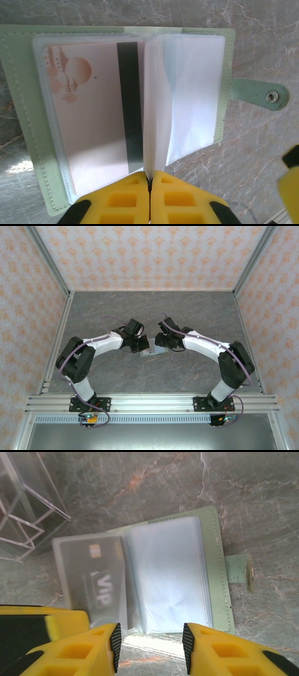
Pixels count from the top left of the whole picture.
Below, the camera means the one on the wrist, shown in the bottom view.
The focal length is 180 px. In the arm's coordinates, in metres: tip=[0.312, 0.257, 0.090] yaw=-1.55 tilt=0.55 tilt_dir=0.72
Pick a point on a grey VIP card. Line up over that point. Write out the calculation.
Grey VIP card: pixel (96, 580)
Where the gripper would land: (180, 601)
Offset right in the picture ≈ -0.064 m
Offset up in the picture ≈ 0.018 m
Picture right, in the arm's axes = (cos(yaw), sin(yaw)) = (cos(-1.55), sin(-1.55)) = (0.021, -1.000)
Picture up, in the arm's axes = (-sin(yaw), cos(yaw)) = (1.000, 0.021)
Move = offset right * picture right + offset up * picture up = -0.064 * (0.021, -1.000) + 0.018 * (1.000, 0.021) = (0.017, 0.064) m
Goal = tip + move = (0.312, 0.257) + (0.017, 0.064) = (0.329, 0.321) m
Length of the move = sqrt(0.017^2 + 0.064^2) = 0.066 m
Lined up before the move (within 0.02 m)? 0.066 >= 0.02, so no
